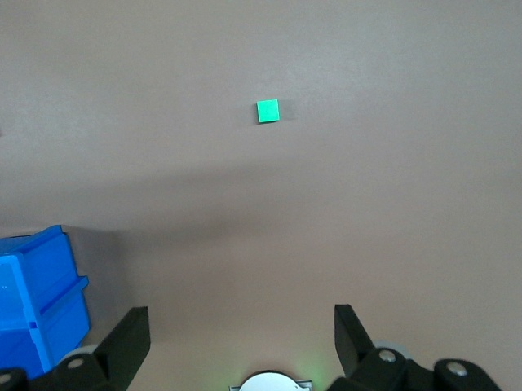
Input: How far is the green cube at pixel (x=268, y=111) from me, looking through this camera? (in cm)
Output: 53.3 cm.
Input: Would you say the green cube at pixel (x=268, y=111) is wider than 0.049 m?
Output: Nope.
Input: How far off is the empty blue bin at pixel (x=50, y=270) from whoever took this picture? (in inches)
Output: 22.4 in.
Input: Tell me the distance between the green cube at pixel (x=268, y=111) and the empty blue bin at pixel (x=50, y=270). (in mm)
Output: 486 mm.
